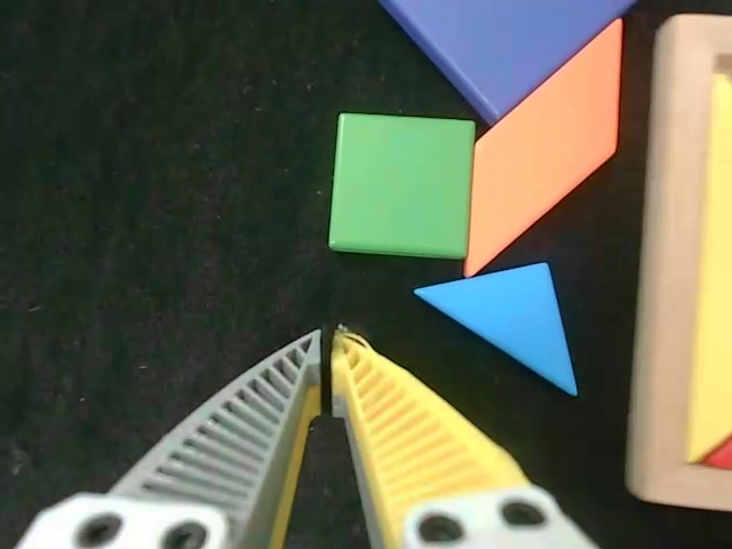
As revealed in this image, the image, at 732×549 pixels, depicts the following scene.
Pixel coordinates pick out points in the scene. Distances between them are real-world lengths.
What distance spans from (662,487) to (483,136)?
0.096 metres

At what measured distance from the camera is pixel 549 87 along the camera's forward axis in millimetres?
131

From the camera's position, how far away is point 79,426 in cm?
14.4

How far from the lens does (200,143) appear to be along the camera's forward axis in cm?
14.3

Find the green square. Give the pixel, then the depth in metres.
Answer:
[403,187], 0.132 metres

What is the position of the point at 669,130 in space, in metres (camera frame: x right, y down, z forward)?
(0.077, -0.034, 0.128)

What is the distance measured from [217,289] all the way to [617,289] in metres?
0.104

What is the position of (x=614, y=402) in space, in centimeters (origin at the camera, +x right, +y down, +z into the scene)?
(6.6, 3.4, 13.2)

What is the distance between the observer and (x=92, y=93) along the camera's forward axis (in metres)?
0.146

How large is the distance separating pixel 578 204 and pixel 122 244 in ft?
0.401

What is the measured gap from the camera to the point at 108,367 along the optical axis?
0.471 ft

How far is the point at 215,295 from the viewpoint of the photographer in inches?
5.57

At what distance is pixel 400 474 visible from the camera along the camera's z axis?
0.085 metres

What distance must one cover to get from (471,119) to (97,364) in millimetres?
121

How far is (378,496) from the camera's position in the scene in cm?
8.2
